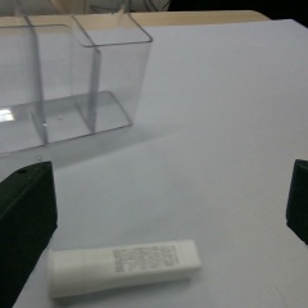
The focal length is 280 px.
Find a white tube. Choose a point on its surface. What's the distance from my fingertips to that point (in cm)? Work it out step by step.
Where the fingertips would meet: at (173, 172), depth ~ 11.4 cm
White tube: at (126, 266), depth ~ 15.6 cm
Ahead = object depth - fingertip depth = 15.6 - 11.4 = 4.2 cm
Right of the fingertips ~ -2.3 cm
Down from the fingertips ~ 5.5 cm
Distance = sqrt(ahead**2 + right**2 + down**2) = sqrt(4.2**2 + (-2.3)**2 + 5.5**2) = 7.3 cm
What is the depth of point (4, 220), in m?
0.064
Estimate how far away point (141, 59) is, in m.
0.216
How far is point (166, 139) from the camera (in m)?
0.265
